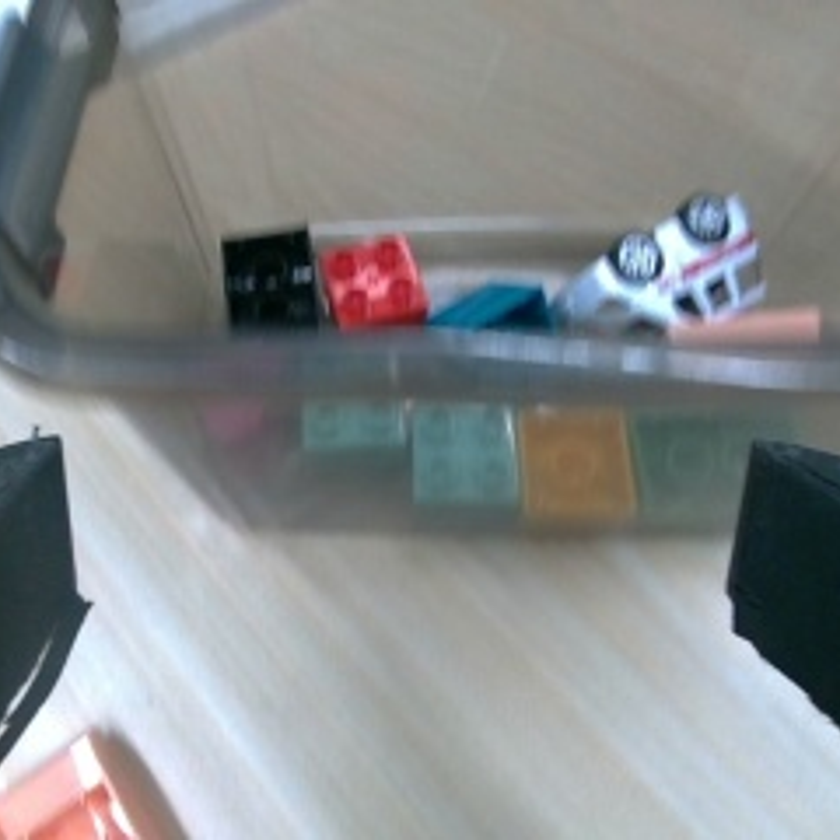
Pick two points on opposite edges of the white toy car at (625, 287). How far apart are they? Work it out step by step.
True size ≈ 6.5 cm
Opposite edges: (556, 314), (753, 240)
Apparent size = sqrt((753 - 556)^2 + (314 - 240)^2) = 210 px
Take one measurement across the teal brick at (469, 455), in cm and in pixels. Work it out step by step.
True size ≈ 2.4 cm
Opposite edges: (414, 455), (516, 455)
Apparent size = 516 - 414 = 102 px
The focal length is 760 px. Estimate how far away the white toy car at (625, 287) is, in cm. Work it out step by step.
Distance from the camera = focal length * true size / apparent size = 760 * 6.5 / 210 = 23.5 cm
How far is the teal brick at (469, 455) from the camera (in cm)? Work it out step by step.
Distance from the camera = focal length * true size / apparent size = 760 * 2.4 / 102 = 17.9 cm
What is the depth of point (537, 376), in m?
0.123
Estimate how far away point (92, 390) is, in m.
0.131
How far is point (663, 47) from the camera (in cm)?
25.1
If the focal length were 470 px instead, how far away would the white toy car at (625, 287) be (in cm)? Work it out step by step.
Distance from the camera = focal length * true size / apparent size = 470 * 6.5 / 210 = 14.5 cm
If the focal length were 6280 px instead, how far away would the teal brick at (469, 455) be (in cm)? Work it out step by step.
Distance from the camera = focal length * true size / apparent size = 6280 * 2.4 / 102 = 147.8 cm
